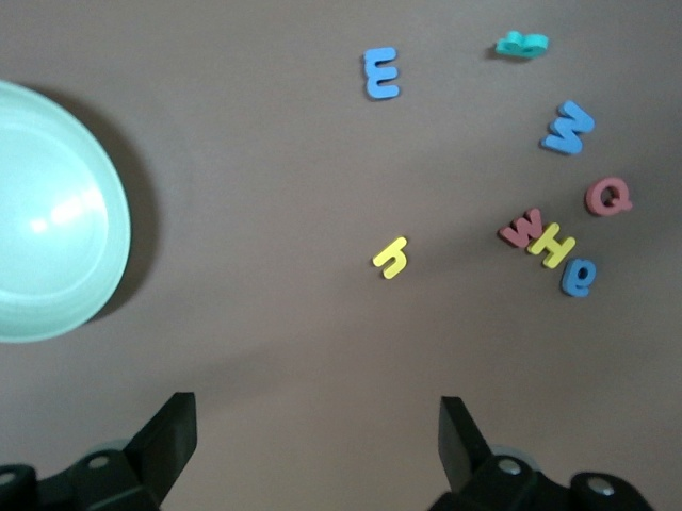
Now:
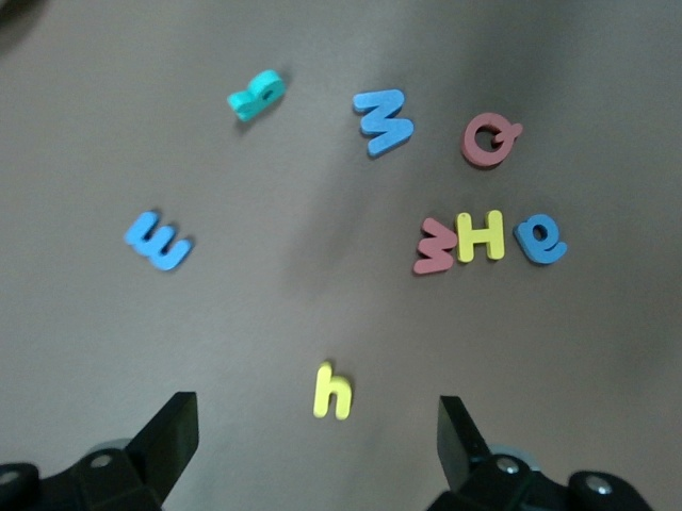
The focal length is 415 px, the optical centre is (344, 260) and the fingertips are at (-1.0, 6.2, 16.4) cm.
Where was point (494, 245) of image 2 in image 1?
[555, 258]
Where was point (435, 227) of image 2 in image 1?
[536, 217]
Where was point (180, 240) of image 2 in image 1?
[394, 85]
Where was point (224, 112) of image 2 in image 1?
[494, 34]
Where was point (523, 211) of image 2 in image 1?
[585, 253]
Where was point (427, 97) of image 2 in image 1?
[601, 141]
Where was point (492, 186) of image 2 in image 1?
[584, 225]
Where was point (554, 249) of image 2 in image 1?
[581, 289]
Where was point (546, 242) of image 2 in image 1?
[580, 281]
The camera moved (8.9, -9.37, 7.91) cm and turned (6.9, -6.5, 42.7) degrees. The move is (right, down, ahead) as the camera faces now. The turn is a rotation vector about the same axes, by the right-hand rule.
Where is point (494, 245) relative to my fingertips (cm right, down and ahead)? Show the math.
In image 1: (555, 258)
Lens distortion: small
Without the rotation = (555, 258) rotated by (-6.9, 6.5, -42.7) degrees = (566, 138)
Disparity in y = 138 − 245 = -107 px
Pixels from centre = 138 − 260 = -122 px
Depth = (focal length × move down − pixels from centre × move ahead) / disparity = (415 × (-9.37) − (-122) × 7.91) / (-107) = (-3888.55 − (-965.02)) / (-107) = -2923.53 / (-107) = 27.3 cm
Right of the camera = (x − centre x) × depth / focal length = (494 − 344) × 27.3 / 415 = 9.9 cm
Down from the camera = (y − centre y) × depth / focal length = (245 − 260) × 27.3 / 415 = -1.0 cm
Offset = (right, down, depth) − fingertips = (9.9, -1.0, 27.3) − (-1.0, 6.2, 16.4) = (10.9, -7.2, 10.9) cm
If I closed now, would that point be between the fingertips? no
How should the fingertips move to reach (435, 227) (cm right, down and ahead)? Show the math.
In image 1: (536, 217)
Lens distortion: small
Without the rotation = (536, 217) rotated by (-6.9, 6.5, -42.7) degrees = (520, 123)
Disparity in y = 123 − 227 = -104 px
Pixels from centre = 123 − 260 = -137 px
Depth = (focal length × move down − pixels from centre × move ahead) / disparity = (415 × (-9.37) − (-137) × 7.91) / (-104) = (-3888.55 − (-1083.67)) / (-104) = -2804.88 / (-104) = 27.0 cm
Right of the camera = (x − centre x) × depth / focal length = (435 − 344) × 27.0 / 415 = 5.9 cm
Down from the camera = (y − centre y) × depth / focal length = (227 − 260) × 27.0 / 415 = -2.1 cm
Offset = (right, down, depth) − fingertips = (5.9, -2.1, 27.0) − (-1.0, 6.2, 16.4) = (6.9, -8.3, 10.6) cm
If I closed now, would that point be between the fingertips? no
